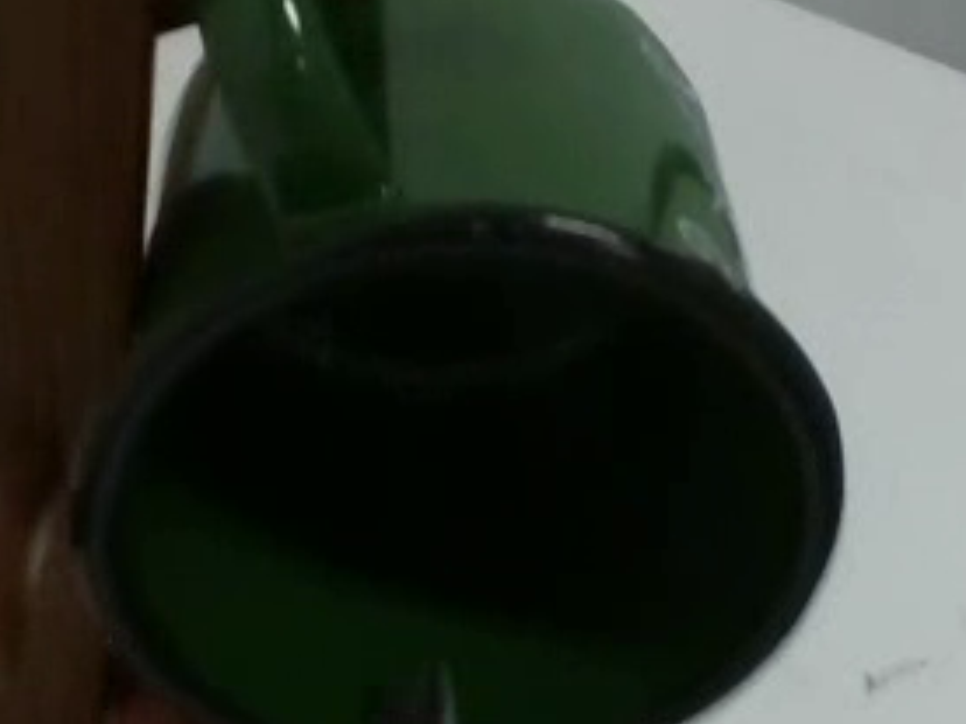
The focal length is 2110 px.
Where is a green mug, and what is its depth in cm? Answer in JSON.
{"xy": [467, 410], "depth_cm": 31.7}
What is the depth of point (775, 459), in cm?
25.6
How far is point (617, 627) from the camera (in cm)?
28.5
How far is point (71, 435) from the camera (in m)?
0.270
